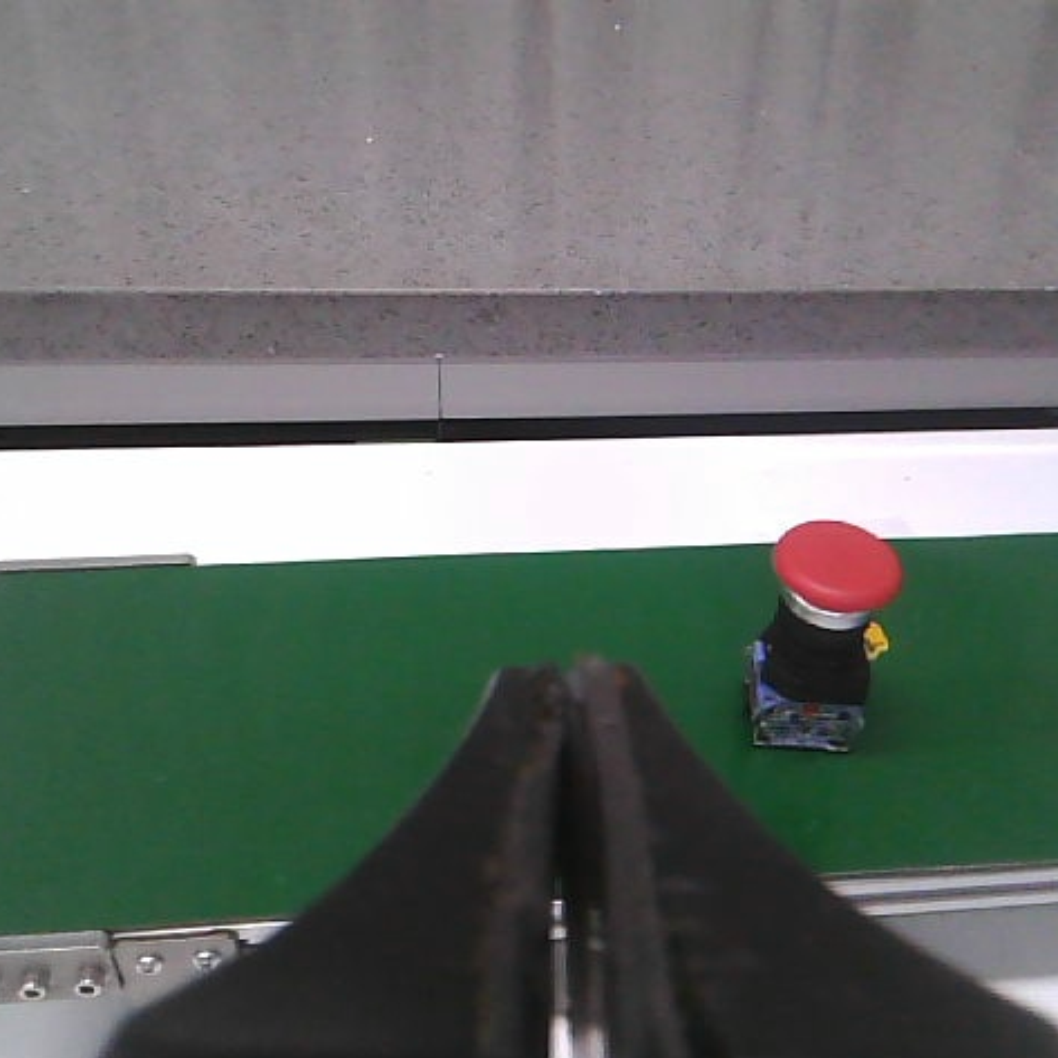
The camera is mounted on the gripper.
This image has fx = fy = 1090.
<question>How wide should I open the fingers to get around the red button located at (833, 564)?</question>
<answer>38mm.</answer>
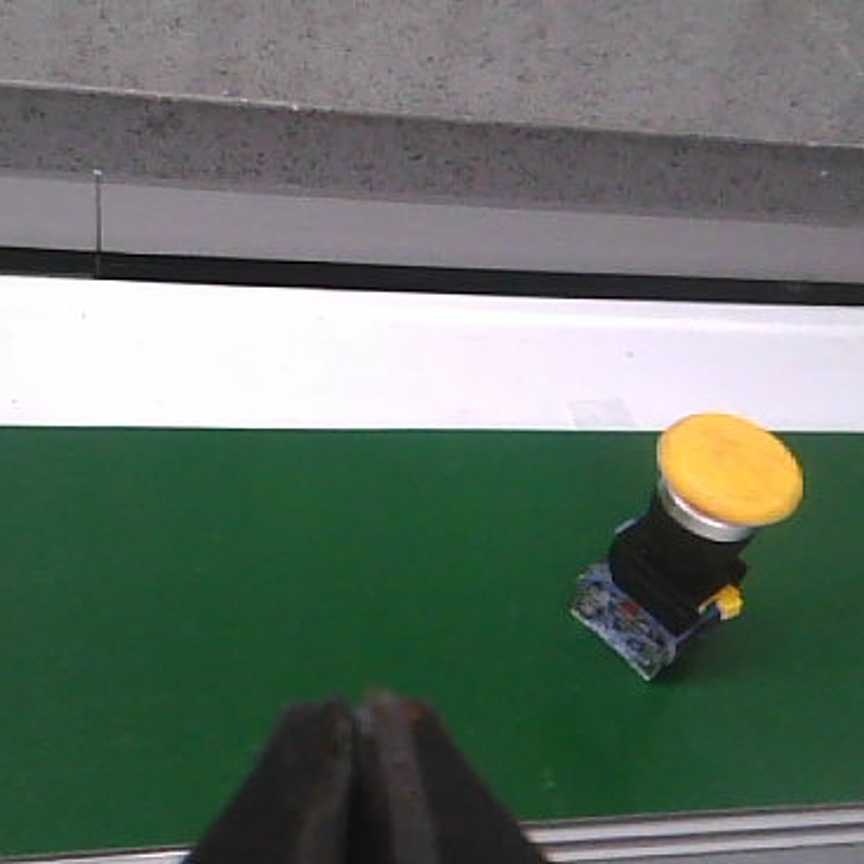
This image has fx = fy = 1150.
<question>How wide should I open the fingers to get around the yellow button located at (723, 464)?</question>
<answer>38mm.</answer>
